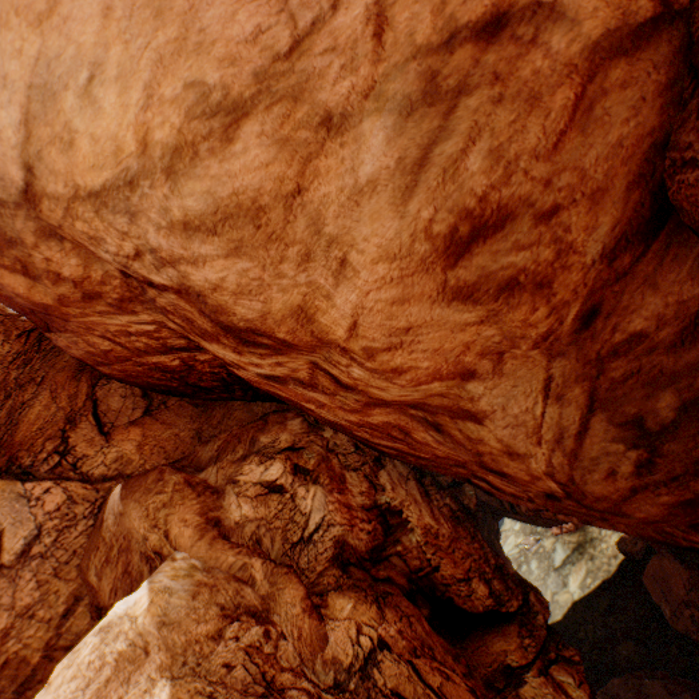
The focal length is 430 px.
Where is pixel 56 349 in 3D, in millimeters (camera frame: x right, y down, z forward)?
(-12586, -40, 17767)

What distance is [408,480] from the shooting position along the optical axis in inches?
588

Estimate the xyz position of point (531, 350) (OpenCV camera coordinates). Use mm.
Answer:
(3117, -8, 7577)

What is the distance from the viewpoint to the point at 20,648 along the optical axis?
38.3 ft

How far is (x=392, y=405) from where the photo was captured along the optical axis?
9740 mm

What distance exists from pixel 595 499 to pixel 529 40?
8.39 m

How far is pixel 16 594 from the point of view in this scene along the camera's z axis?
479 inches

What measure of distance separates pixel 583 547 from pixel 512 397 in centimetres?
2937

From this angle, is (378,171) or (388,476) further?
(388,476)

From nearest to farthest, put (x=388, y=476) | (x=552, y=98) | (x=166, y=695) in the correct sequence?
1. (x=552, y=98)
2. (x=166, y=695)
3. (x=388, y=476)

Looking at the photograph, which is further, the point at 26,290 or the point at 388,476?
the point at 388,476

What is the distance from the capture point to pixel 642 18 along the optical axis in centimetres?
578

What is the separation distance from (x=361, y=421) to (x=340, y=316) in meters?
4.37

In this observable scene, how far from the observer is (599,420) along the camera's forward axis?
802 centimetres

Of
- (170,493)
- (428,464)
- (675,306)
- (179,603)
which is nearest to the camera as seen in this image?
(675,306)

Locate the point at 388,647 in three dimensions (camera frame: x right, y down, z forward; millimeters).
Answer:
(813, 6489, 9918)

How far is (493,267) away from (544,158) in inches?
64.8

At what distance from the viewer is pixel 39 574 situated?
41.4 ft

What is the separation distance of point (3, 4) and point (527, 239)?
9.14 metres

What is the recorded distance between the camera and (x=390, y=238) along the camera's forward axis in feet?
20.5

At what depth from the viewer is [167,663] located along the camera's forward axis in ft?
28.2

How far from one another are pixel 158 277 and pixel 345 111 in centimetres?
455

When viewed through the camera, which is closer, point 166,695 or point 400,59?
point 400,59
